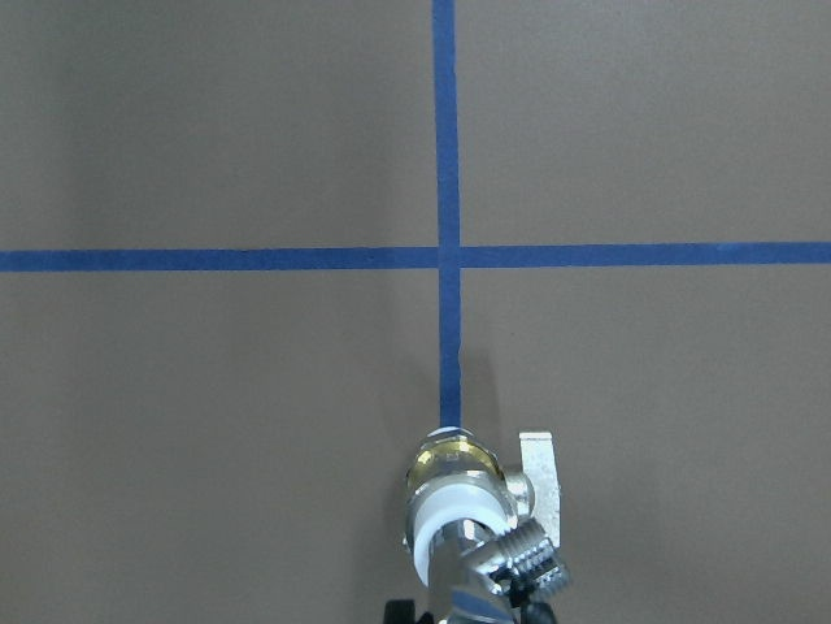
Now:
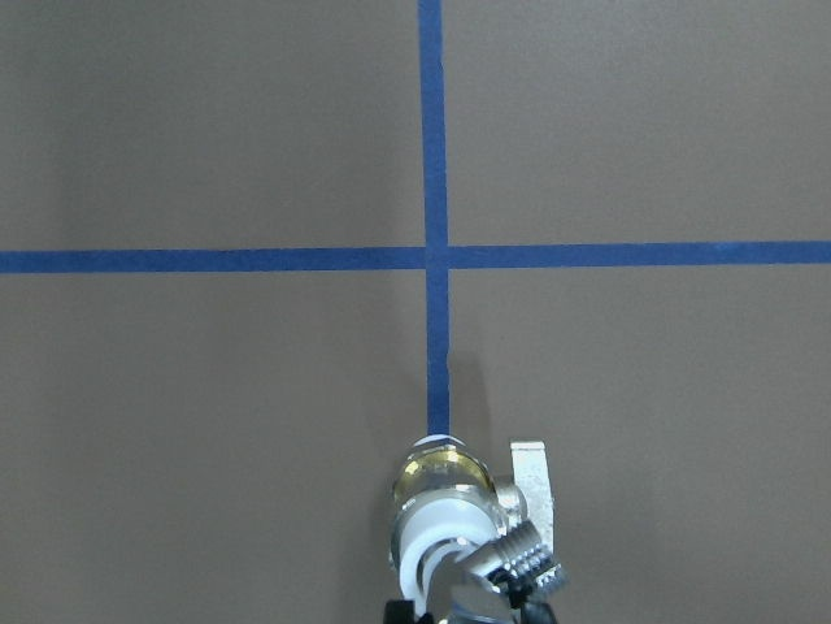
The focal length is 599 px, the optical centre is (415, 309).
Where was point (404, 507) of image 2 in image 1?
[417, 492]
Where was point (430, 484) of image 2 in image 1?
[442, 470]
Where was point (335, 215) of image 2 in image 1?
[352, 216]
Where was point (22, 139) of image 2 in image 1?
[57, 144]
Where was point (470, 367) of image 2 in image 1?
[481, 362]
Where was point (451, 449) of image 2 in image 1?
[462, 439]
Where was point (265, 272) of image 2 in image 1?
[285, 270]
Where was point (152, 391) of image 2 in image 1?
[177, 384]
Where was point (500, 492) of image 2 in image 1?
[509, 479]
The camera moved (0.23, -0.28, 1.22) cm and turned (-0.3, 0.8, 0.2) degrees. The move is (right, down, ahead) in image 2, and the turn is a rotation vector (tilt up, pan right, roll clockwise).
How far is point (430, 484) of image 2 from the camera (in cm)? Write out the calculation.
In image 1: (442, 470)
Lens distortion: small
Without the rotation = (442, 470) rotated by (0.3, -0.8, -0.2) degrees = (434, 466)
Parallax in y = 466 - 484 = -18 px
Pixels from centre = 466 - 309 = 157 px
Depth = (focal length * move down - pixels from centre * move ahead) / parallax = (599 * (-0.28) - 157 * 1.22) / (-18) = (-167.72 - 191.54) / (-18) = -359.26 / (-18) = 20.0 cm
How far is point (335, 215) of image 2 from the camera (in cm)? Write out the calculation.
In image 1: (352, 216)
Lens distortion: small
Without the rotation = (352, 216) rotated by (0.3, -0.8, -0.2) degrees = (343, 213)
Parallax in x = 343 - 335 = 8 px, too small to triangulate
Depth: about 26.5 cm
